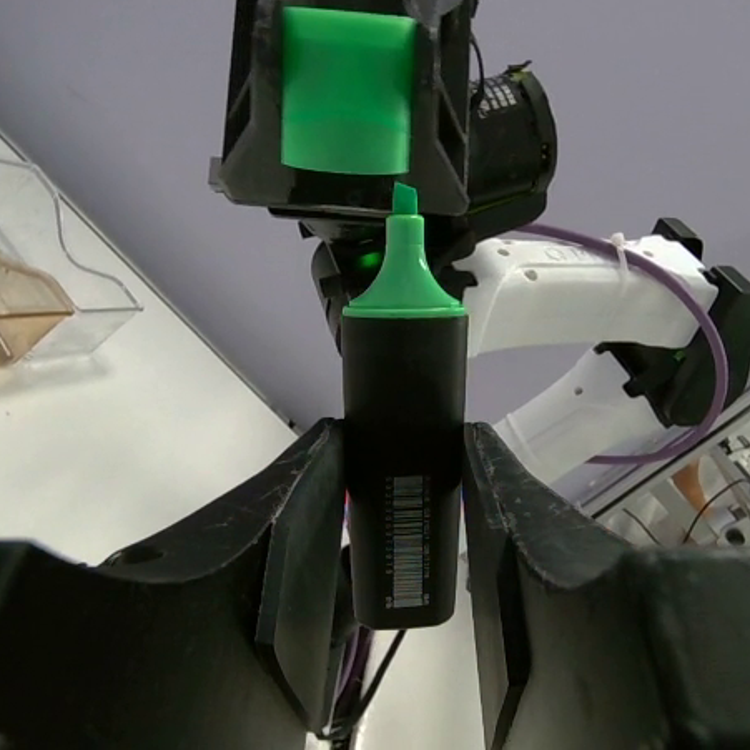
(1) Do you know how wide the green cap @ (348, 60) is?
a. 1.3 centimetres b. 2.5 centimetres
Solution: b
(2) How far away does the green cap @ (348, 60) sit from the point where this was shot?
a. 21.6 centimetres b. 12.6 centimetres
Solution: b
